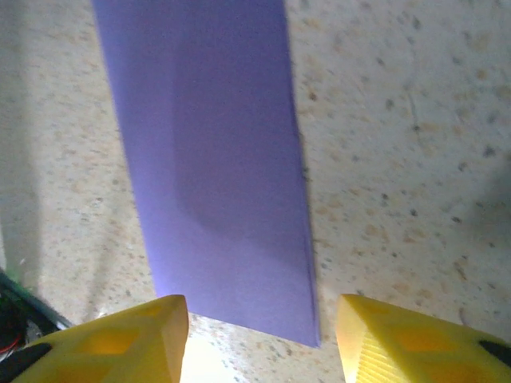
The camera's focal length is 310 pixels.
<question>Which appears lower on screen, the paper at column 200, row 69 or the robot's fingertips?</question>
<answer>the robot's fingertips</answer>
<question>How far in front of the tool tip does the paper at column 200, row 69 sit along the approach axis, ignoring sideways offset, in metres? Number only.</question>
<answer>0.06</answer>
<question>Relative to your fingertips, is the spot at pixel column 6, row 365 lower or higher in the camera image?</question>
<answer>lower</answer>
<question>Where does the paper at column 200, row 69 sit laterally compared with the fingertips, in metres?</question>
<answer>left 0.02</answer>
